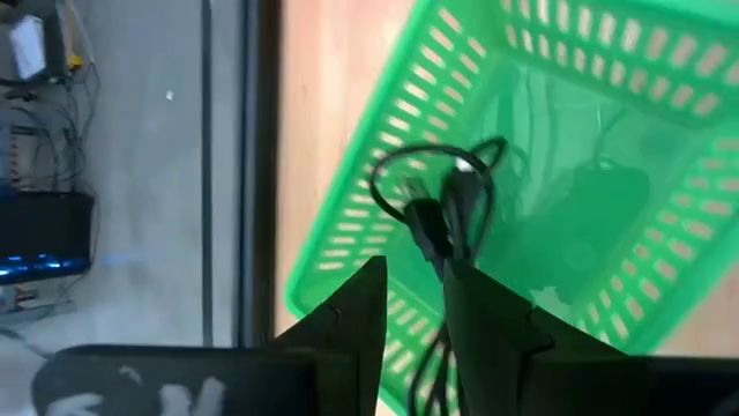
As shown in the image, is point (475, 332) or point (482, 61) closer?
point (475, 332)

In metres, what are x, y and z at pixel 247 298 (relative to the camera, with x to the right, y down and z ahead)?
(-0.078, 0.054, 0.230)

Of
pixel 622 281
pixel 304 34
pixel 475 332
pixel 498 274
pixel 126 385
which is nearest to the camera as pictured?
pixel 126 385

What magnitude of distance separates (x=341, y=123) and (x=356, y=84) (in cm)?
2.2

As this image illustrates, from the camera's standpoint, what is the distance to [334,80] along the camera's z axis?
215 millimetres

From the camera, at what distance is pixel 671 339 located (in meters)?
0.137

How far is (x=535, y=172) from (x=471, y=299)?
0.096 metres

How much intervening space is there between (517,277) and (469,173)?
5.2 cm

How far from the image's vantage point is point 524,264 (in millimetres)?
161

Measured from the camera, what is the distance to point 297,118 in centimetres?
22.8

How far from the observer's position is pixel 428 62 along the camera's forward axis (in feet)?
0.453

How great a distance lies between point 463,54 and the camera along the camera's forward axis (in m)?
0.148

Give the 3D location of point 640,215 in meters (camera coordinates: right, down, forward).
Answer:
(0.101, 0.001, 0.140)

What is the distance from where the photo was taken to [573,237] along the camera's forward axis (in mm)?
152

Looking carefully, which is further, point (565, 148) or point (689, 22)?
point (565, 148)

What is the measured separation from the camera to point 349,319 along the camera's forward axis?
6.9cm

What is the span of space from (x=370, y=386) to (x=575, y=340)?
39mm

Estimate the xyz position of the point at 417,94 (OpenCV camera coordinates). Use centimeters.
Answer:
(1.7, -4.5, 14.3)

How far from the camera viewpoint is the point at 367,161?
14.4 centimetres

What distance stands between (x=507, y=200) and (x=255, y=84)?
16.3 cm

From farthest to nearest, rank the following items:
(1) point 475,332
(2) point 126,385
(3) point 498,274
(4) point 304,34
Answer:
(4) point 304,34
(3) point 498,274
(1) point 475,332
(2) point 126,385

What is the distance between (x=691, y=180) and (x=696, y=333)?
0.181 feet

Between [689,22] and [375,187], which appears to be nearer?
[689,22]
